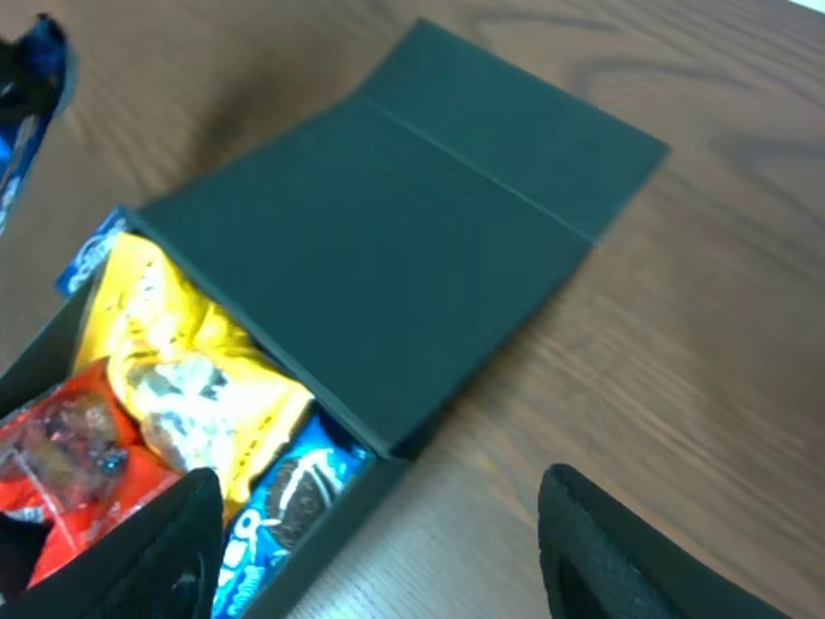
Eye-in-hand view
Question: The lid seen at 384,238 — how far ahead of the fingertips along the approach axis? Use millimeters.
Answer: 238 millimeters

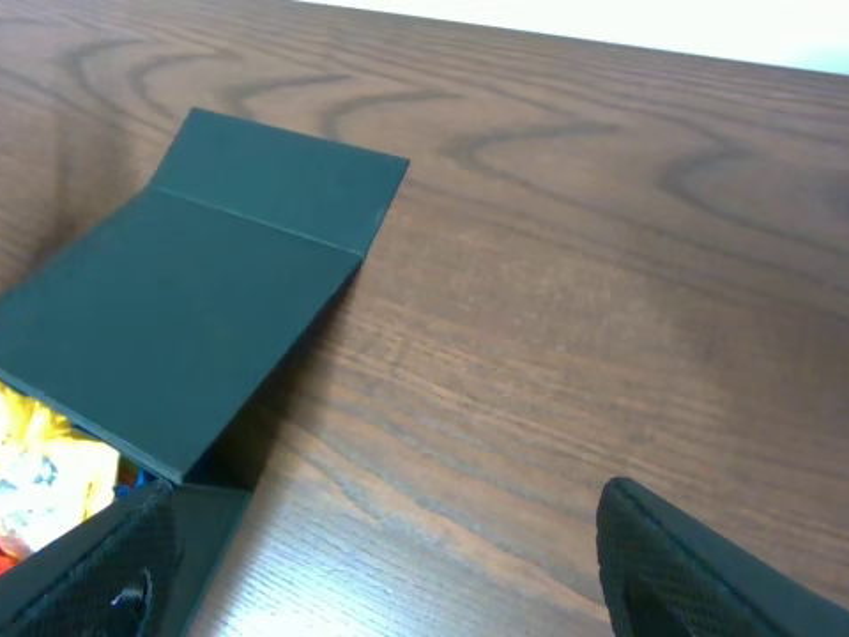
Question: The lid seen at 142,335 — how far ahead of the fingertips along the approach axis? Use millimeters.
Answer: 240 millimeters

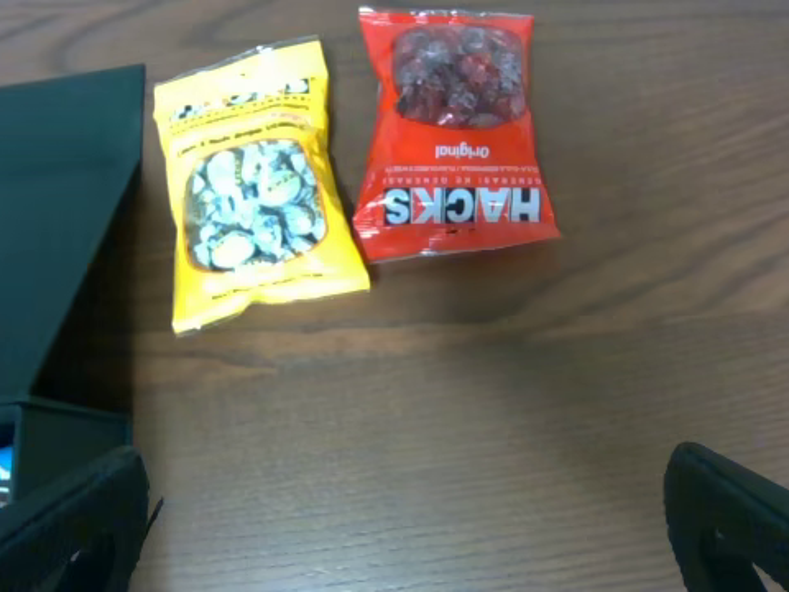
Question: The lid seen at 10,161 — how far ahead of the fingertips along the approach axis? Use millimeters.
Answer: 285 millimeters

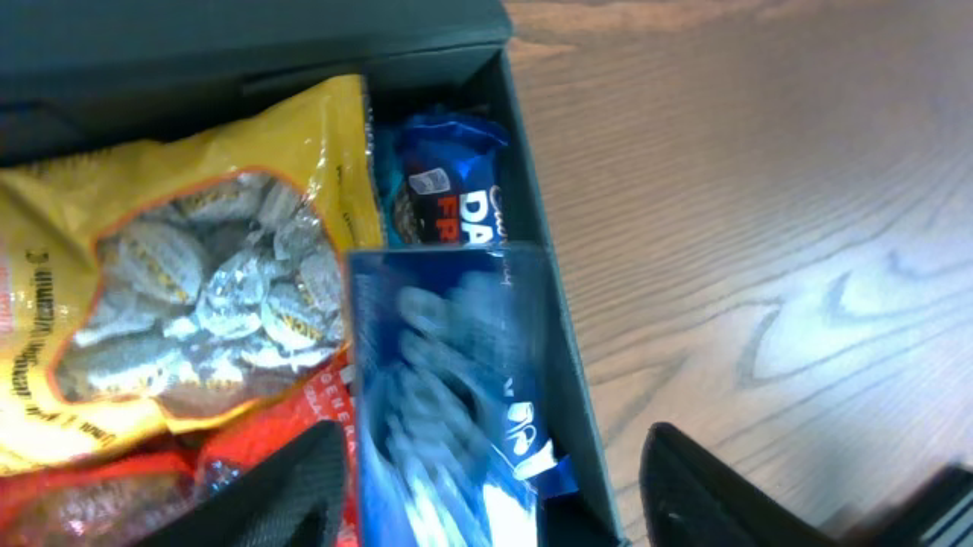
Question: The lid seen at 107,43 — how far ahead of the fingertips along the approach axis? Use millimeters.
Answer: 57 millimeters

